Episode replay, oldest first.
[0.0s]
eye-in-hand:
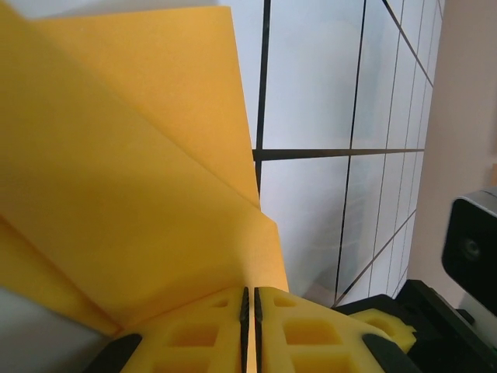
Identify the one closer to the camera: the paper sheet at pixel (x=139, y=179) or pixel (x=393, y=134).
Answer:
the paper sheet at pixel (x=139, y=179)
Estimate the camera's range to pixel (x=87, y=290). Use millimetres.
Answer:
about 61 millimeters
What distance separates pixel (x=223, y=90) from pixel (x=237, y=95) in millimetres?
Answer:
about 6 millimeters
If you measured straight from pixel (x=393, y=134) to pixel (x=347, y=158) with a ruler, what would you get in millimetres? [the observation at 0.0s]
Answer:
about 128 millimeters
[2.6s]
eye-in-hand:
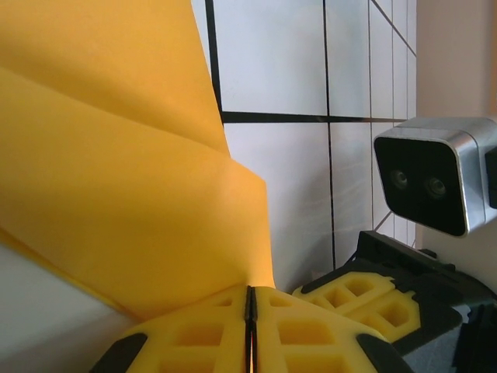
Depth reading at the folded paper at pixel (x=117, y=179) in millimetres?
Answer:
about 68 millimeters
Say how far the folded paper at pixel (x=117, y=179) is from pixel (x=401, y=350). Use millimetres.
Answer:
about 100 millimeters
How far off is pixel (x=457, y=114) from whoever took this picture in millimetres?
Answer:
about 519 millimeters
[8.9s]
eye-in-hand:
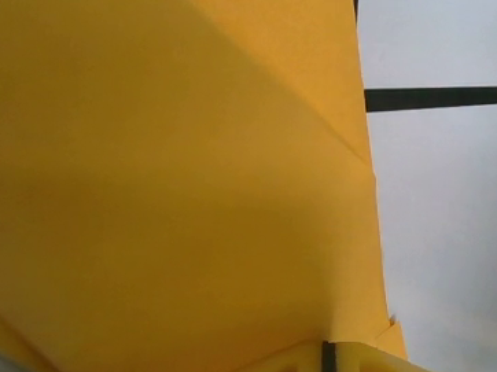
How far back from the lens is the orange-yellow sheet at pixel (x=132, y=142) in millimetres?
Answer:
about 66 millimeters
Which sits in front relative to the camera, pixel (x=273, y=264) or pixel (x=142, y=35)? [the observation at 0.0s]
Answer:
pixel (x=142, y=35)
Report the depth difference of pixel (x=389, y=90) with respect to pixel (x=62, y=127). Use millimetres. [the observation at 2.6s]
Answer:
about 262 millimeters
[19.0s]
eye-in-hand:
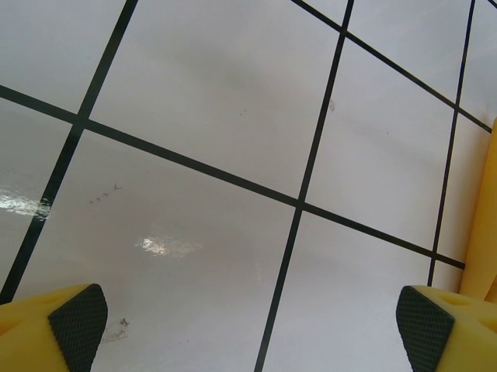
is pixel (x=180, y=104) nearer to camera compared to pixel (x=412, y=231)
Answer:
yes
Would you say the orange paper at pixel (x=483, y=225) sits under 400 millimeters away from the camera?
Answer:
yes
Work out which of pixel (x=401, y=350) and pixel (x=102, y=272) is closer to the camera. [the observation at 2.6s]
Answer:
pixel (x=102, y=272)
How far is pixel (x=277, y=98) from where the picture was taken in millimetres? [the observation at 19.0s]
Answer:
about 147 millimeters
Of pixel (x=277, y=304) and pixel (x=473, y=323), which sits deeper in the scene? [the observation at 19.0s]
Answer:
pixel (x=277, y=304)
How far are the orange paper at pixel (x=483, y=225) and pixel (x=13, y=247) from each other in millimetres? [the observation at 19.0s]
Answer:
about 248 millimeters
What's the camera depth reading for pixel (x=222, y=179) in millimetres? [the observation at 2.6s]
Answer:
about 89 millimeters
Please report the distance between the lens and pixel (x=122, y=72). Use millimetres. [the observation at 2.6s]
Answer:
about 70 millimeters
